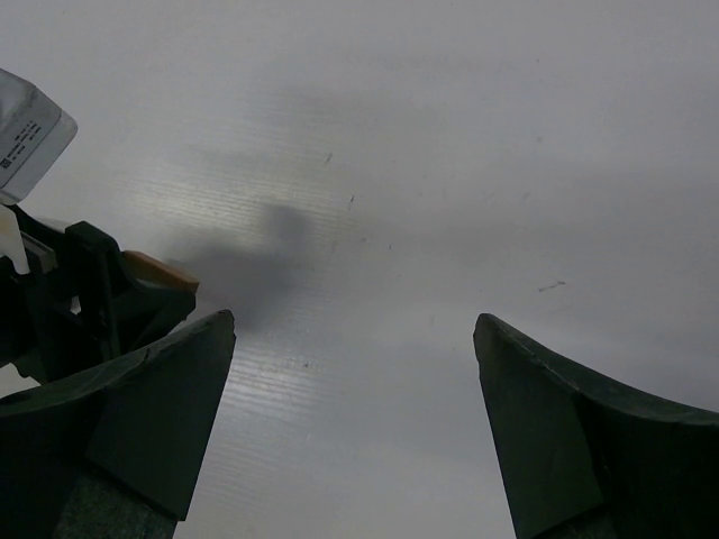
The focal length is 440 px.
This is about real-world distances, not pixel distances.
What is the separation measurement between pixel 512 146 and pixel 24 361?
0.308 m

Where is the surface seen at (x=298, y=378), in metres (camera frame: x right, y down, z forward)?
(-0.051, 0.081, 0.320)

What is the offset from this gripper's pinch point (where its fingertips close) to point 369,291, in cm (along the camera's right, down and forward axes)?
(0.6, -0.1, 16.5)

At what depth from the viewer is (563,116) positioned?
0.978ft

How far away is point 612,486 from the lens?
0.212ft

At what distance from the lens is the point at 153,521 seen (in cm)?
9.6

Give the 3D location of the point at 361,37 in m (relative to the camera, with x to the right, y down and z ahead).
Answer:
(-0.005, -0.167, 0.319)

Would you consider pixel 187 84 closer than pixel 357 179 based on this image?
No

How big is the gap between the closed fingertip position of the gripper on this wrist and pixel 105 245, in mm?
117

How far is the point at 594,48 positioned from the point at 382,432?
30.2 centimetres

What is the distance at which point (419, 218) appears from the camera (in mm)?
310

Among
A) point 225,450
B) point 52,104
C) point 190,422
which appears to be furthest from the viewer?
point 225,450

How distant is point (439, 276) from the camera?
30.7 cm

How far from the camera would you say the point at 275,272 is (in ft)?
1.064

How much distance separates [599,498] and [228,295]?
297mm

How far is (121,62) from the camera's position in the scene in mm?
346

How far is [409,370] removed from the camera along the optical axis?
30.9 cm

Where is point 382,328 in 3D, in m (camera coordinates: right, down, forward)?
(0.010, 0.043, 0.312)

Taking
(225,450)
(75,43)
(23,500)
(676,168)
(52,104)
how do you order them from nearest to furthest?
(23,500)
(52,104)
(676,168)
(225,450)
(75,43)

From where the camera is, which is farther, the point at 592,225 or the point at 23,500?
the point at 592,225

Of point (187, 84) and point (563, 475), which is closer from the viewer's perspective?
point (563, 475)

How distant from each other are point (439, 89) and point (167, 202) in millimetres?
220

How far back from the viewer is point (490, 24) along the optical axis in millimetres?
306

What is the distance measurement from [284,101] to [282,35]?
0.051m

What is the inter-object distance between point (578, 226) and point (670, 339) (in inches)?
3.71

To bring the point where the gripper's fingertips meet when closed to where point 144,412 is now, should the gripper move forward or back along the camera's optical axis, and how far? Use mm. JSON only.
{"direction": "back", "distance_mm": 57}

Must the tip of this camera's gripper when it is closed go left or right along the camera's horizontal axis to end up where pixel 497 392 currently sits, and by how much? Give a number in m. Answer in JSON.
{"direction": "right", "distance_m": 0.041}
